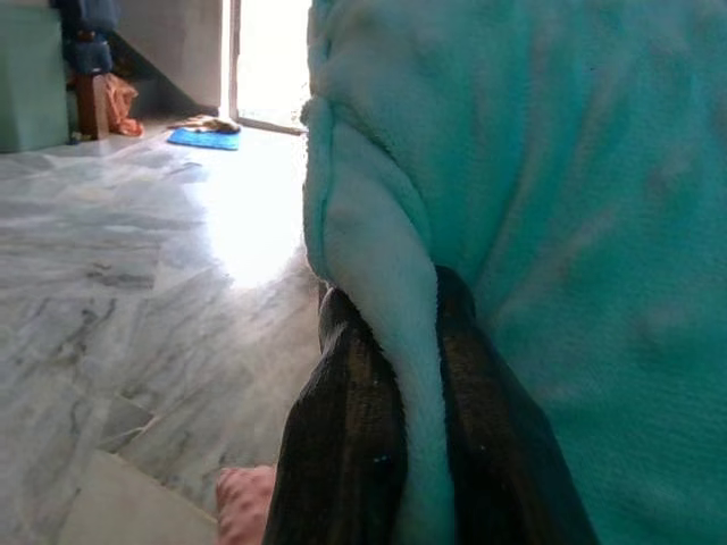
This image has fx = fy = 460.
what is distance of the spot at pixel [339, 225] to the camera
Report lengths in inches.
Approximately 3.2 in.
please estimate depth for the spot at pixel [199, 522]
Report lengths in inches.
Approximately 28.2 in.
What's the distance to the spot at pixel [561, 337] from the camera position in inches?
Approximately 3.4 in.
